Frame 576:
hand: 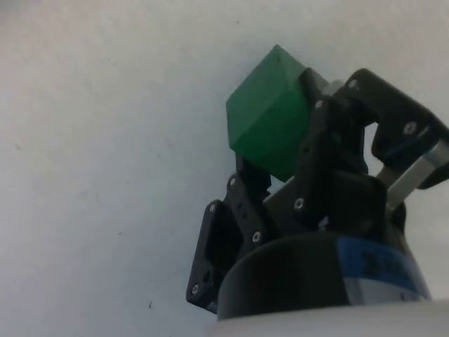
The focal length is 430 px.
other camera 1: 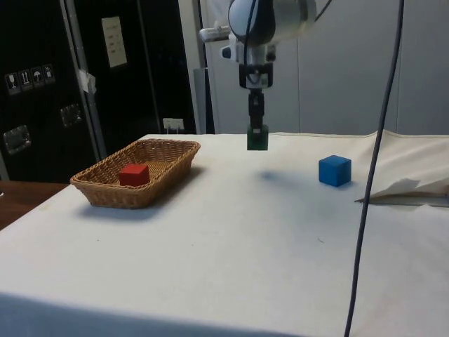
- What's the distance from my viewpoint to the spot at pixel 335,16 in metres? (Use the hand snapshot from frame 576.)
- Around 0.304 metres.
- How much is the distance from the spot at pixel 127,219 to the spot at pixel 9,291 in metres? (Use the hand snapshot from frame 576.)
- Around 0.199 metres.
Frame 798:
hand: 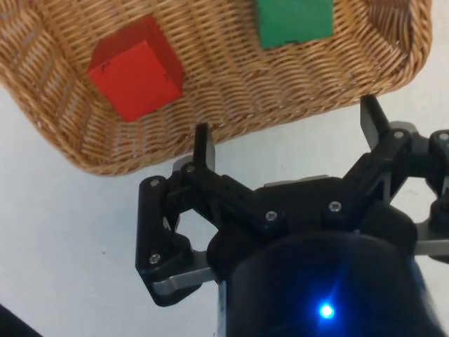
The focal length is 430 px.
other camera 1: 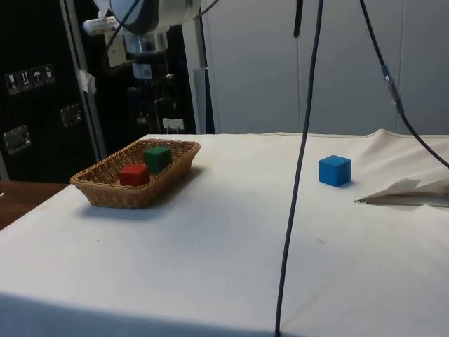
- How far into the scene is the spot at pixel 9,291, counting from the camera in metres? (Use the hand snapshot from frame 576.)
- Around 0.512 metres.
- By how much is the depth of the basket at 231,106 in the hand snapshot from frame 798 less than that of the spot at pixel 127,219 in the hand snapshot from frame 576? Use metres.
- 0.084 metres.
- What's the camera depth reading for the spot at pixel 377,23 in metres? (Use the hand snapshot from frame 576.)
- Around 0.307 metres.
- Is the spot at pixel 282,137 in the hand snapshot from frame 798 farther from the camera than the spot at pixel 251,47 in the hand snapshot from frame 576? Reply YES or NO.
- YES.
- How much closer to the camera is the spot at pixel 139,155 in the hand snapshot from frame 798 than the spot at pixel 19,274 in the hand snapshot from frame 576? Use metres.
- 0.129 metres.
